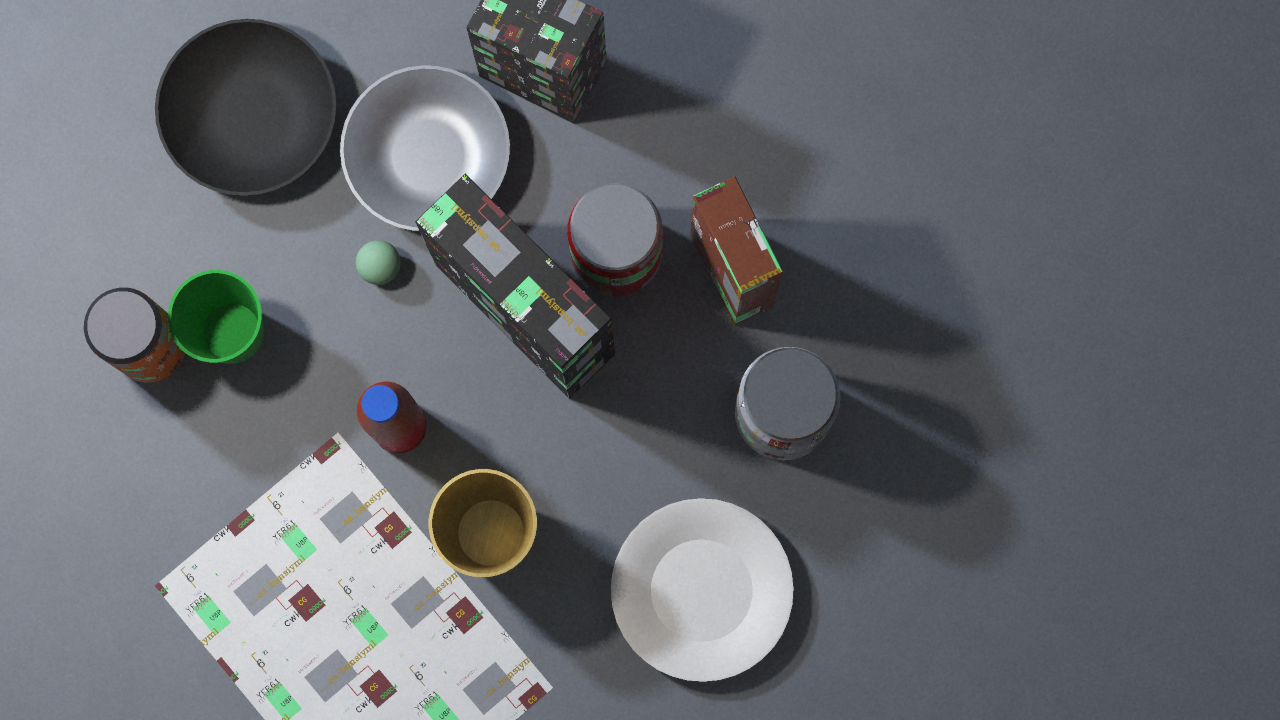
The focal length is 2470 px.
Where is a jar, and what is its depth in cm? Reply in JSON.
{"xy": [787, 403], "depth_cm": 207.3}
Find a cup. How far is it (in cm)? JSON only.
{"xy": [216, 317], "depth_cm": 221.0}
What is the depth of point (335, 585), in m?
2.179
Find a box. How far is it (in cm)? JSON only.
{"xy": [517, 285], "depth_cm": 201.7}
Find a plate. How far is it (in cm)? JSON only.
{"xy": [702, 590], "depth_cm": 217.3}
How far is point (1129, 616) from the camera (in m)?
2.171
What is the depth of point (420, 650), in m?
2.170
